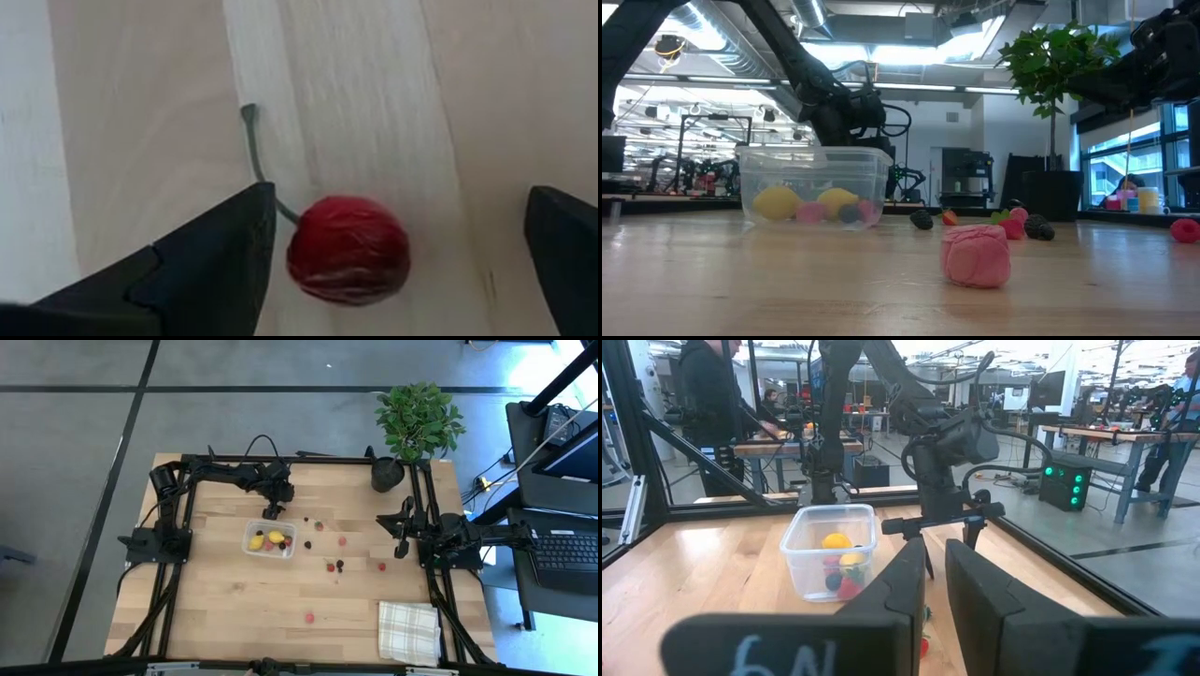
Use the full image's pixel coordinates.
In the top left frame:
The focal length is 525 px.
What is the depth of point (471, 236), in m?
0.11
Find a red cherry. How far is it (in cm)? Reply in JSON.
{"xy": [348, 247], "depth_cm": 10.0}
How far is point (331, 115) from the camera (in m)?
0.12
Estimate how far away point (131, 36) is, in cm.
12.9
